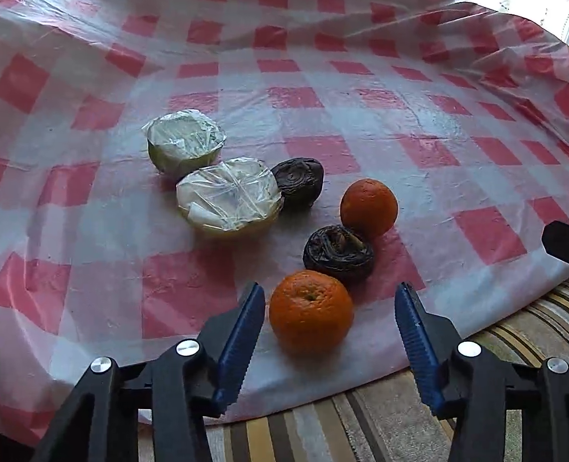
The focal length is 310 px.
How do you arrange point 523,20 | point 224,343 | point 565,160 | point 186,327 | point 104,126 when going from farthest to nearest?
point 523,20 > point 565,160 > point 104,126 > point 186,327 > point 224,343

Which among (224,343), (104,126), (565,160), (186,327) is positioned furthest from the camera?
(565,160)

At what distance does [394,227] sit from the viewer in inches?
8.13

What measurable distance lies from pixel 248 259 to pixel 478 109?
0.42 meters

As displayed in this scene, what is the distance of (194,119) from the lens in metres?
0.22

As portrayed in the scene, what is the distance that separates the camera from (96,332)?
145 mm

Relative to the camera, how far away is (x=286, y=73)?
1.227 feet

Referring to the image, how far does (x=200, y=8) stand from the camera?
1.352 ft

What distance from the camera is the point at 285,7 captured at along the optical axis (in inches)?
17.84

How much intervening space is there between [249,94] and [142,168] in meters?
0.16

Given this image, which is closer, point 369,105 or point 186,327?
point 186,327

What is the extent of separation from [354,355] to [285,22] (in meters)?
0.52

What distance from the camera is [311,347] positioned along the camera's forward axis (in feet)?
0.44

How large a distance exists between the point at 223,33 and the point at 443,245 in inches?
17.92

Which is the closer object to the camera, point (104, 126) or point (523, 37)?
point (104, 126)

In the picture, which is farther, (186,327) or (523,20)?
(523,20)

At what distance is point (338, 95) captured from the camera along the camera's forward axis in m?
0.34

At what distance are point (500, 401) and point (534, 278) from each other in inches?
7.54

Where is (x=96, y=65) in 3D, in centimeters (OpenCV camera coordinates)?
(-23.9, -19.2, 28.4)

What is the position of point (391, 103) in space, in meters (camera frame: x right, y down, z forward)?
(0.128, -0.158, 0.339)

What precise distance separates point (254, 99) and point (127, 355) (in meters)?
0.28

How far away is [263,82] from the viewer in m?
0.35

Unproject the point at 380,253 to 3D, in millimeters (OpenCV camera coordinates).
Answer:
(61, 15, 192)
